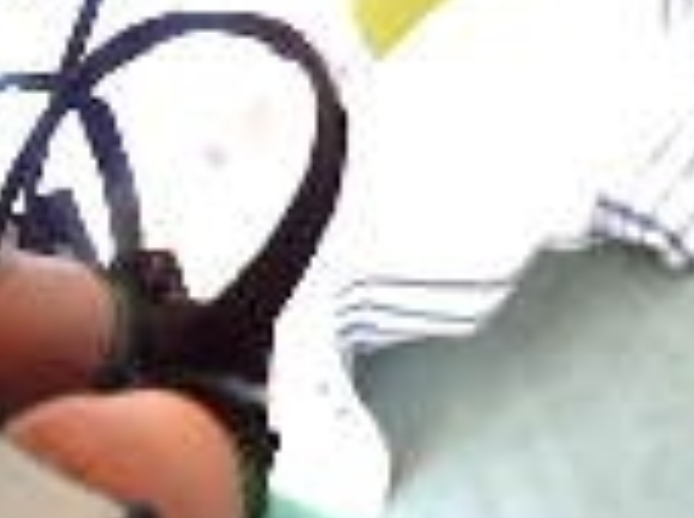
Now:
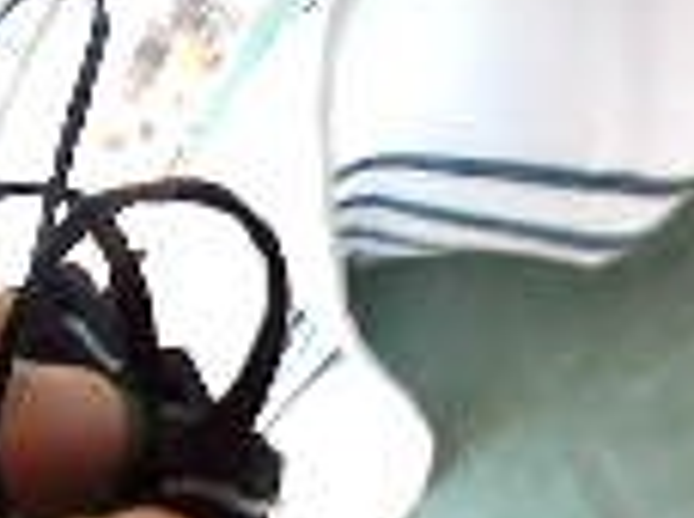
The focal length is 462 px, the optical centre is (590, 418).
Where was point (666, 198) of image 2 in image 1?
[504, 288]
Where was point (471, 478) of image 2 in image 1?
[407, 492]
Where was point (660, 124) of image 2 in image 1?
[480, 249]
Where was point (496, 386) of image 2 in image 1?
[430, 427]
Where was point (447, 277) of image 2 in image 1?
[413, 359]
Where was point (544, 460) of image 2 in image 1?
[450, 472]
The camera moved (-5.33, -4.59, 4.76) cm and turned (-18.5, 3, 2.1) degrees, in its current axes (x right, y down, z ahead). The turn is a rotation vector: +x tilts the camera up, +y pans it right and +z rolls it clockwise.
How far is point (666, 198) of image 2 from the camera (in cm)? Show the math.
Match in image 1: (504, 288)
Lens distortion: too large to triangulate
Depth: about 7.2 cm
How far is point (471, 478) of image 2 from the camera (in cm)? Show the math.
Match in image 1: (407, 492)
Lens distortion: too large to triangulate
Depth: about 14.4 cm
